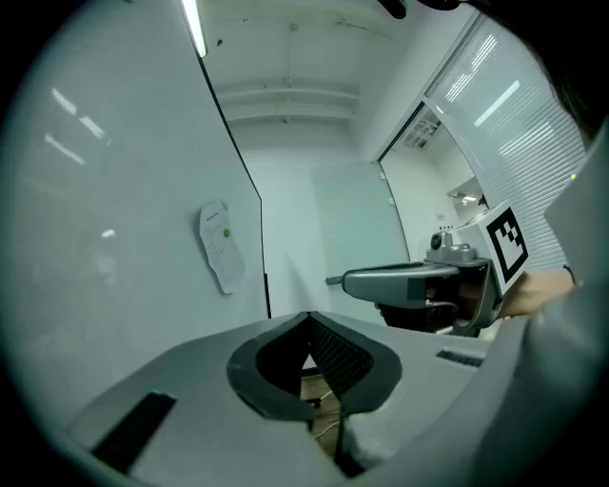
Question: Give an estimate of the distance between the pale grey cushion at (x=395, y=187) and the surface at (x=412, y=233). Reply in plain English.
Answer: I can't tell, because I don't see any pale grey cushion.

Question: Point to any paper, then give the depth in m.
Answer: (x=221, y=246), 0.43 m

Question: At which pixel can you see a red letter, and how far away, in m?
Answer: I don't see a red letter.

